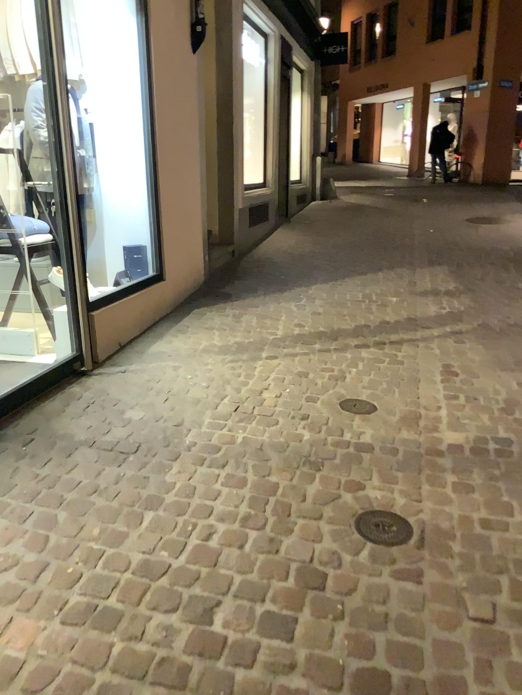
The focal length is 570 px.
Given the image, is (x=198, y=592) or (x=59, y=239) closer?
(x=198, y=592)

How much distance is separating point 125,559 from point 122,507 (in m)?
0.28

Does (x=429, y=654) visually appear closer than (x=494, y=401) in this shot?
Yes

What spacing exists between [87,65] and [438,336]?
3.17 meters

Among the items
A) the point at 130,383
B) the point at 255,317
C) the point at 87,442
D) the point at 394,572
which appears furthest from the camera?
the point at 255,317

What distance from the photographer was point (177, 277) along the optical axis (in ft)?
15.6

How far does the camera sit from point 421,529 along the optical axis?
2.04m

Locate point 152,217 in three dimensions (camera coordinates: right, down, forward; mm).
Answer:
(-813, -928, 4340)

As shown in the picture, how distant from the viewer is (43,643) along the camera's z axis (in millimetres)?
1557

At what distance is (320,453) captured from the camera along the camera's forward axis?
2.52 m

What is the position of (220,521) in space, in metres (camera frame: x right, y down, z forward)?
(-0.14, 0.65, 2.06)

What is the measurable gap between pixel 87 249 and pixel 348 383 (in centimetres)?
241

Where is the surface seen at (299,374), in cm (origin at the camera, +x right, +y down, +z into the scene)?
(23, 20, 333)

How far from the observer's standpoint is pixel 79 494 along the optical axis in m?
2.17

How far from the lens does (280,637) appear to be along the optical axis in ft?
5.22

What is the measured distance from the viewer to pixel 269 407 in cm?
293

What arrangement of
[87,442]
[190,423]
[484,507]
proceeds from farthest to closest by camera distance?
1. [190,423]
2. [87,442]
3. [484,507]

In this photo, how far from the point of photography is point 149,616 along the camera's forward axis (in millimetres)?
1651

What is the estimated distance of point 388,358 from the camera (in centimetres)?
355

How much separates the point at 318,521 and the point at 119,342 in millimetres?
2148

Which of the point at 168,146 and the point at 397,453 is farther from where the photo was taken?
the point at 168,146

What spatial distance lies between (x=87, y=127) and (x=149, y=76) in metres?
0.62

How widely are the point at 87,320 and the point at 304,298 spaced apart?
2059 millimetres
